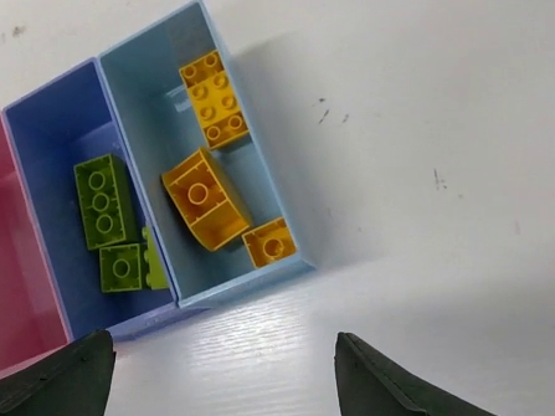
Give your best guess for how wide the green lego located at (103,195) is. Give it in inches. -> Around 1.4 in across.
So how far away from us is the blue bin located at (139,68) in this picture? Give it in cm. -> Approximately 32.1 cm.
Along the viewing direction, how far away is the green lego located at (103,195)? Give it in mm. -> Depth: 344 mm.
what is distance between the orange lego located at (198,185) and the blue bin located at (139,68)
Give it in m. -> 0.092 m
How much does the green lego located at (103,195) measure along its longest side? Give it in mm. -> Looks like 64 mm.
